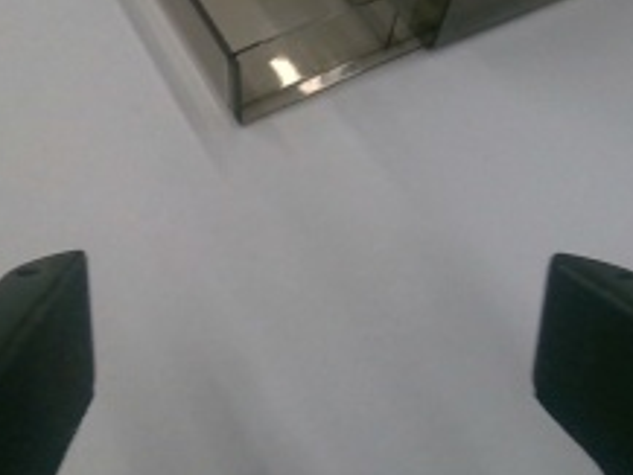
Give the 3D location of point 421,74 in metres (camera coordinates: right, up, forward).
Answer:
(0.038, 0.061, 0.244)

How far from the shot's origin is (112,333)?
0.591 ft

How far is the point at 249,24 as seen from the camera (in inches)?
9.55

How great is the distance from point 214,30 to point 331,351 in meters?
0.11

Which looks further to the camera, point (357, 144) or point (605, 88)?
point (605, 88)

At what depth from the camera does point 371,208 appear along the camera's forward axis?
213 mm

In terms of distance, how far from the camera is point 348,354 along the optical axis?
0.19 m

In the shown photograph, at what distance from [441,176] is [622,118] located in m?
0.08

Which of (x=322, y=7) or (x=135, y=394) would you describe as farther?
(x=322, y=7)

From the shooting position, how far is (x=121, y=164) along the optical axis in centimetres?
20.8

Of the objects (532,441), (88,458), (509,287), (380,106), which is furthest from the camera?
(380,106)

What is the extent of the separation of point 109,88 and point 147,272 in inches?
2.95

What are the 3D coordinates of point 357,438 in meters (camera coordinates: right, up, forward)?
(0.011, -0.056, 0.177)

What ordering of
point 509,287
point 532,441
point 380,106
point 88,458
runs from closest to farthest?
1. point 88,458
2. point 532,441
3. point 509,287
4. point 380,106

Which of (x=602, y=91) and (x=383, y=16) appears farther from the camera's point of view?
(x=602, y=91)

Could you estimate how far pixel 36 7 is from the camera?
0.24 metres

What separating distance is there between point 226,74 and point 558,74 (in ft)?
0.42

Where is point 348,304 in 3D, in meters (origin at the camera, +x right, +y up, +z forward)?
(0.009, -0.021, 0.196)

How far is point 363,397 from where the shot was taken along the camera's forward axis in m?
0.18

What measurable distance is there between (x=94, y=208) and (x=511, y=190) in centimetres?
14.0

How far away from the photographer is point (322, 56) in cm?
22.2

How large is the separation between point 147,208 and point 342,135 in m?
0.07

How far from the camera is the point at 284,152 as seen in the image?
8.63 inches
